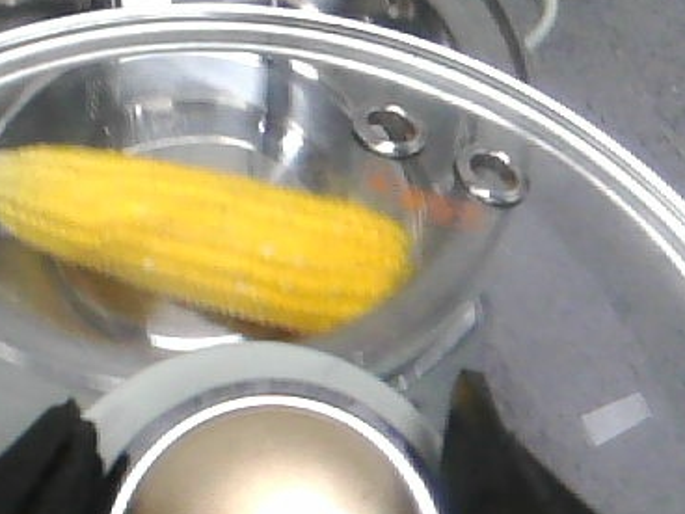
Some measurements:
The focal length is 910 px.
Input: The spot at (23, 336) and the spot at (134, 410): which of them is farther from the lens?
Output: spot at (23, 336)
Input: Now determine: the spot at (384, 421) or the spot at (97, 246), which is farther from the camera?
Output: spot at (97, 246)
Input: Depth comparison between the spot at (108, 41) and the spot at (64, 500): which is farther?
Output: spot at (108, 41)
Input: What depth would a depth sensor at the camera report for the spot at (395, 280) (cm)?
Output: 28.2
